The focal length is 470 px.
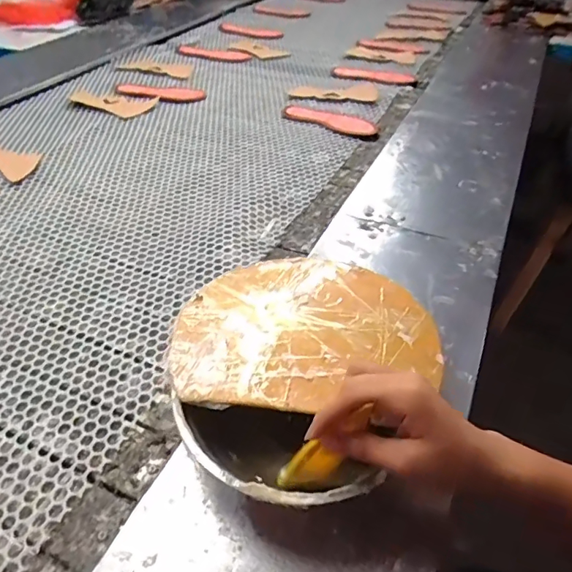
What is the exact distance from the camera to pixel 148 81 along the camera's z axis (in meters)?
1.23

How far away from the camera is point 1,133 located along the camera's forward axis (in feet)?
3.19

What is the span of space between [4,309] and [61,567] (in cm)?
34.7

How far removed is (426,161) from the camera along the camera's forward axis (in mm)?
820

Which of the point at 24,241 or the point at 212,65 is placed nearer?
the point at 24,241

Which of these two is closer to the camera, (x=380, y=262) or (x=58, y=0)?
(x=380, y=262)

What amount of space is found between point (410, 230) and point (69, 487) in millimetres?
530

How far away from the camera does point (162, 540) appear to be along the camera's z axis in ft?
1.23

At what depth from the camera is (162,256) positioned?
0.68 m

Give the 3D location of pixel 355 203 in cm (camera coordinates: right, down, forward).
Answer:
(10.5, -12.5, 71.9)

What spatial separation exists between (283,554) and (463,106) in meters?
0.96

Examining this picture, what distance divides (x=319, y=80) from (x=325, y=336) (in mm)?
987

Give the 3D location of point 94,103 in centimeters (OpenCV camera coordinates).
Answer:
(-44.0, -42.0, 108.6)

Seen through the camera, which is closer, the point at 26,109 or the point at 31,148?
the point at 31,148

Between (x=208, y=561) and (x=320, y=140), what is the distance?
788 mm

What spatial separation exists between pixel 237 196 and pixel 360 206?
0.684ft

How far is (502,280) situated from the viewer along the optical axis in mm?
1339

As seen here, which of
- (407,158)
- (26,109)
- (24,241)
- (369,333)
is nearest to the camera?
(369,333)

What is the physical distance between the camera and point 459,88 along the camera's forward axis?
106.5 cm

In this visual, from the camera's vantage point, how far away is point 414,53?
137.6 centimetres

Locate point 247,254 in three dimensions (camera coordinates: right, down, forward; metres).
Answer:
(-0.054, -0.044, 0.666)

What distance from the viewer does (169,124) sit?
3.334ft

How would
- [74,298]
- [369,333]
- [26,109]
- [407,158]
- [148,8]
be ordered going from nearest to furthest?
[369,333]
[74,298]
[407,158]
[26,109]
[148,8]
